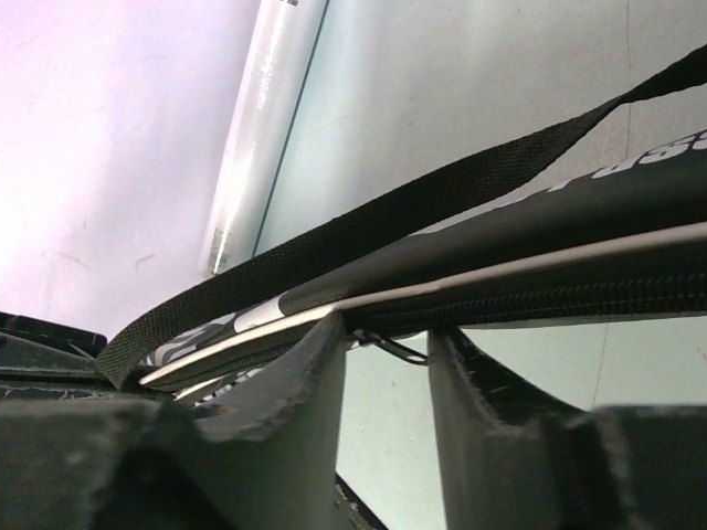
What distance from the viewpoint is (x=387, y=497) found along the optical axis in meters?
0.333

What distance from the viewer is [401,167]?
0.360m

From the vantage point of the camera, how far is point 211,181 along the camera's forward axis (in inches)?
32.50

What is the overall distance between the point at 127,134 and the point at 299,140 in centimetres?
35.8

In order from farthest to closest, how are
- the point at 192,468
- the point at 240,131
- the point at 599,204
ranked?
the point at 240,131, the point at 599,204, the point at 192,468

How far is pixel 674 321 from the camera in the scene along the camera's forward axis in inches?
6.95

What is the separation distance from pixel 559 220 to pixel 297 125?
1.635 ft

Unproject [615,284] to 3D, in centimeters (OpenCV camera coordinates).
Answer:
(5.3, 0.4, 9.3)

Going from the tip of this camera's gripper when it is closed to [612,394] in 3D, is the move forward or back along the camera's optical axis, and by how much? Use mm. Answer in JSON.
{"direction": "forward", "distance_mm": 47}

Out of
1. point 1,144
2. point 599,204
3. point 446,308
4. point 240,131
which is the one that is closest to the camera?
point 599,204

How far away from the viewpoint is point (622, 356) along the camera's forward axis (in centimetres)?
19.4

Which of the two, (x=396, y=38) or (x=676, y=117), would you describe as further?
(x=396, y=38)

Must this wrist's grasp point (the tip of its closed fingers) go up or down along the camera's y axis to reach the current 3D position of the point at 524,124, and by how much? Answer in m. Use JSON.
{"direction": "up", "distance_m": 0.096}

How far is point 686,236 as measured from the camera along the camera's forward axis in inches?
3.27

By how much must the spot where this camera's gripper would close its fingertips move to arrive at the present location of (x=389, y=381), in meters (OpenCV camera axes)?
(0.016, 0.067, 0.196)

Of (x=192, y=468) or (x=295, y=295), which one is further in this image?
(x=295, y=295)

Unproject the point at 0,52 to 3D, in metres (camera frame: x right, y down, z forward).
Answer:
(-0.479, -0.290, 0.677)

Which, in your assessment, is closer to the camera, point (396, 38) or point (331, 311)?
point (331, 311)

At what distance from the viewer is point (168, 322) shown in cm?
19.7

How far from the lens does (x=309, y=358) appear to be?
0.339ft

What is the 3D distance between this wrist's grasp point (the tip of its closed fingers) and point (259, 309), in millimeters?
50

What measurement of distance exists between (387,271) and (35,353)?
18.9 cm

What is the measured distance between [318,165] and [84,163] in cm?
43.9

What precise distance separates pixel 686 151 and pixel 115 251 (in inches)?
31.90

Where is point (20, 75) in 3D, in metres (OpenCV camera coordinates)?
(-0.462, -0.263, 0.689)

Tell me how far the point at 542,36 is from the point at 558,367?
0.176 m

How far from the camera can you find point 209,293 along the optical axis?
18.7 centimetres
